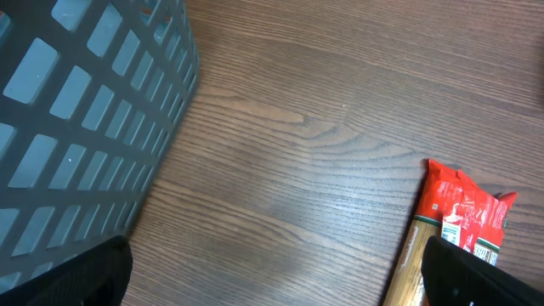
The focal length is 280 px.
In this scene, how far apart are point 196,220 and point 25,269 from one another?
166mm

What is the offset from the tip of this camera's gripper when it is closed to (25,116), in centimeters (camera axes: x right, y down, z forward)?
(-10.2, -4.9, 1.8)

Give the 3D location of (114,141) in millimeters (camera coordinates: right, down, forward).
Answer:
(-107, -9, 185)

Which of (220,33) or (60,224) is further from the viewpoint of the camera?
(220,33)

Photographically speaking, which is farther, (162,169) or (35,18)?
(162,169)

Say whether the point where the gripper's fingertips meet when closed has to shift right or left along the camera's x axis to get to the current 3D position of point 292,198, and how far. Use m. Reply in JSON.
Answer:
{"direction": "right", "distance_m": 0.023}

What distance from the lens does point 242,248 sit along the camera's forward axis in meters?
0.301

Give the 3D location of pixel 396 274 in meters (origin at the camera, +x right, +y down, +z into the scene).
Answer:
(0.126, 0.124, 0.281)

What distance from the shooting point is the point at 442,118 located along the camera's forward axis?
323 millimetres

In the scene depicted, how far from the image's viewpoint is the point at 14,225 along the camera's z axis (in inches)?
5.13

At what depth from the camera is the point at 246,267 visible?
0.297 meters

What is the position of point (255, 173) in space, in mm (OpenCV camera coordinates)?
(-21, 22, 315)

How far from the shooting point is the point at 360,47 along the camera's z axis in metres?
0.342

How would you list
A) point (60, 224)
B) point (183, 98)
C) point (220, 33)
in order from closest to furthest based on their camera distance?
point (60, 224)
point (183, 98)
point (220, 33)

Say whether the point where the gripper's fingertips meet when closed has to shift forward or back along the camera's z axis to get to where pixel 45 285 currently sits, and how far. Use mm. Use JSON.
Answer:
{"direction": "back", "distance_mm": 34}

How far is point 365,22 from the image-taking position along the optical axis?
349mm

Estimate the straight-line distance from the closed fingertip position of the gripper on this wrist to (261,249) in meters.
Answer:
0.217

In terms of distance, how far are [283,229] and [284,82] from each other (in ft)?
0.566

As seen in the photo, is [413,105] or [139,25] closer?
[139,25]

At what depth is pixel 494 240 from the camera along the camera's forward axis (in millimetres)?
262

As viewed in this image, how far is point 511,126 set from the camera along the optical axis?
0.320m

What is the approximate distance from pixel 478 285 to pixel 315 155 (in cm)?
25.4

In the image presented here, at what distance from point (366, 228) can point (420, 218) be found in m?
0.055

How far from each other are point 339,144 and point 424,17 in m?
0.203

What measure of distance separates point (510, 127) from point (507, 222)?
0.110 metres

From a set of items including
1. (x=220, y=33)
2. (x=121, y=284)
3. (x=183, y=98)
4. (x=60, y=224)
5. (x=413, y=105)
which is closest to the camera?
(x=121, y=284)

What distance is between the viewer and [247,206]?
0.309m
